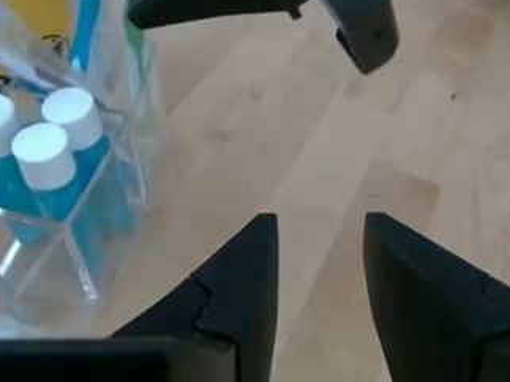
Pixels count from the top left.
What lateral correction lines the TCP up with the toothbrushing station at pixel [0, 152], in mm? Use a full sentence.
The off-center distance of the toothbrushing station at pixel [0, 152] from the gripper centerline is 130 mm to the left.
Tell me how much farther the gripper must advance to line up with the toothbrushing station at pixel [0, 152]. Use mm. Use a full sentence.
Counting only the direction the gripper points, the toothbrushing station at pixel [0, 152] is ahead of the jaw tips by 112 mm.
